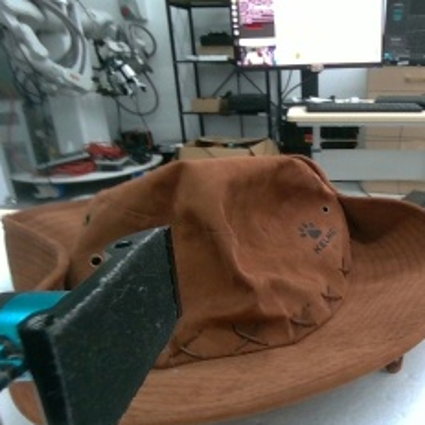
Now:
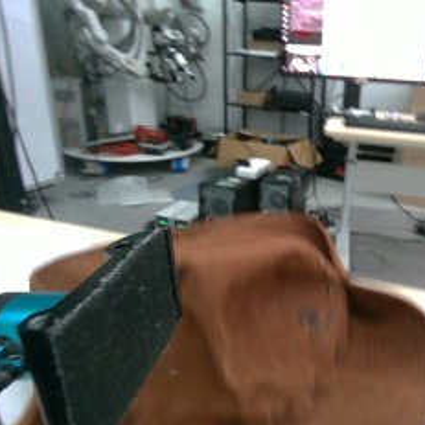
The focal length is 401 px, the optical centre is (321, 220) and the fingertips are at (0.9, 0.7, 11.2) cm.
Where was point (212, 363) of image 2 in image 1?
[221, 260]
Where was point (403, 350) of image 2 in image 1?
[410, 254]
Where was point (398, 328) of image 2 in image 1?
[401, 237]
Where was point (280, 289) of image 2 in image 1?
[278, 206]
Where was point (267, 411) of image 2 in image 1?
[284, 309]
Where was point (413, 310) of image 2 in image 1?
[414, 212]
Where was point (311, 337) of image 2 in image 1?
[316, 250]
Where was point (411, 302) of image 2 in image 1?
[411, 205]
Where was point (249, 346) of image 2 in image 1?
[255, 254]
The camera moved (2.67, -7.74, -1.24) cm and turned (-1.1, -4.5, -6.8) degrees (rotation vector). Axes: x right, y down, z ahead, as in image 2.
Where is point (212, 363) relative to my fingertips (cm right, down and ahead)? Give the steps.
Match in image 1: (221, 260)
Lens distortion: small
With the camera's turn undone = (221, 260) rotated by (1.1, 4.5, 6.8) degrees = (250, 242)
Shift in y = 242 - 363 = -121 px
Pixels from centre = 242 - 220 = 22 px
Depth = (focal length · move down - pixels from centre · move ahead) / shift = (401 · (-7.74) - 22 · (-1.24)) / (-121) = (-3103.74 - (-27.28)) / (-121) = -3076.46 / (-121) = 25.4 cm
Right of the camera = (x - centre x) · depth / focal length = (212 - 321) · 25.4 / 401 = -6.9 cm
Down from the camera = (y - centre y) · depth / focal length = (363 - 220) · 25.4 / 401 = 9.1 cm
Offset = (right, down, depth) - fingertips = (-6.9, 9.1, 25.4) - (0.9, 0.7, 11.2) = (-7.8, 8.4, 14.2) cm
If I closed now, would that point be between the fingertips? no
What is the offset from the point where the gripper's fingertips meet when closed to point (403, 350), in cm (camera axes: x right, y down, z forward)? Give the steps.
Match in image 1: (410, 254)
Lens distortion: small
With the camera's turn undone = (410, 254) rotated by (1.1, 4.5, 6.8) degrees = (439, 259)
Shift in y = 259 - 350 = -91 px
Pixels from centre = 259 - 220 = 39 px
Depth = (focal length · move down - pixels from centre · move ahead) / shift = (401 · (-7.74) - 39 · (-1.24)) / (-91) = (-3103.74 - (-48.36)) / (-91) = -3055.38 / (-91) = 33.6 cm
Right of the camera = (x - centre x) · depth / focal length = (403 - 321) · 33.6 / 401 = 6.9 cm
Down from the camera = (y - centre y) · depth / focal length = (350 - 220) · 33.6 / 401 = 10.9 cm
Offset = (right, down, depth) - fingertips = (6.9, 10.9, 33.6) - (0.9, 0.7, 11.2) = (6.0, 10.2, 22.4) cm
If I closed now, would that point be between the fingertips? no
